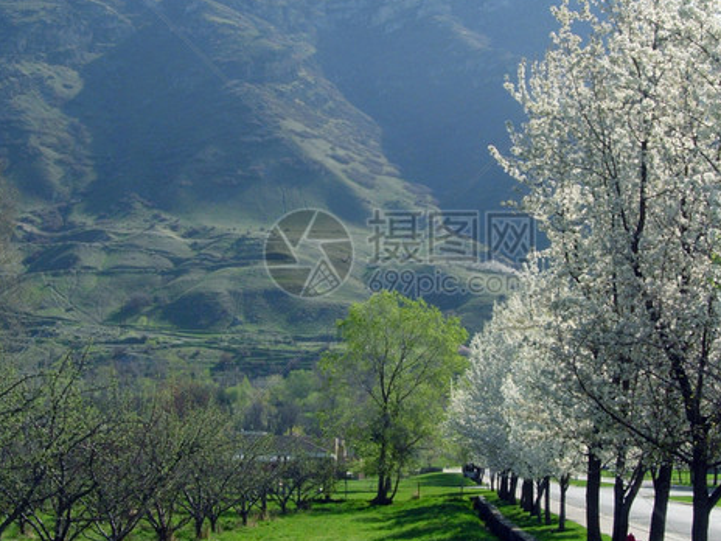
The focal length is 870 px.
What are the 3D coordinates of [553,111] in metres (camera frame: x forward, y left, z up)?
(16.32, -3.68, 3.02)

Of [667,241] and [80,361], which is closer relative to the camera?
[667,241]

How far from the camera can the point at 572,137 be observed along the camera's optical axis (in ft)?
51.9

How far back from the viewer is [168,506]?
27.9 m

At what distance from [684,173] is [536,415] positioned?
738cm

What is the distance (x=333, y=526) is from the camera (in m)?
35.5

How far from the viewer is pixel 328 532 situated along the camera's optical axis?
3266 centimetres

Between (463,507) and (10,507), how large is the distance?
21.4 m

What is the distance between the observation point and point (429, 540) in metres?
23.3

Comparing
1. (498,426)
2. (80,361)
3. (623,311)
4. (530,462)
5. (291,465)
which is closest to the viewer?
(623,311)

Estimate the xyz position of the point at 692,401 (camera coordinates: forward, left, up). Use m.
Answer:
(12.33, -4.77, -1.89)

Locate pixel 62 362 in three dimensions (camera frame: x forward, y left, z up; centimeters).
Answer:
(2023, 675, -210)

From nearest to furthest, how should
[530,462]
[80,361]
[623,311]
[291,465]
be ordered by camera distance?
[623,311] < [80,361] < [530,462] < [291,465]

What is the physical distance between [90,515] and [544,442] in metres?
12.6

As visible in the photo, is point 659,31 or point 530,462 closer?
point 659,31

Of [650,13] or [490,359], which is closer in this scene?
[650,13]

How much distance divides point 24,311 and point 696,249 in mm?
39631

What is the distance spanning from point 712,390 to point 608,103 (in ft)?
16.7

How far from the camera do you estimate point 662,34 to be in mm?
13609

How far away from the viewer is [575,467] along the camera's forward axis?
74.8 ft

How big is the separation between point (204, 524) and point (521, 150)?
23.5 m

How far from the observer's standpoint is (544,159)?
53.6 feet

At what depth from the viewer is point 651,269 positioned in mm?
13357
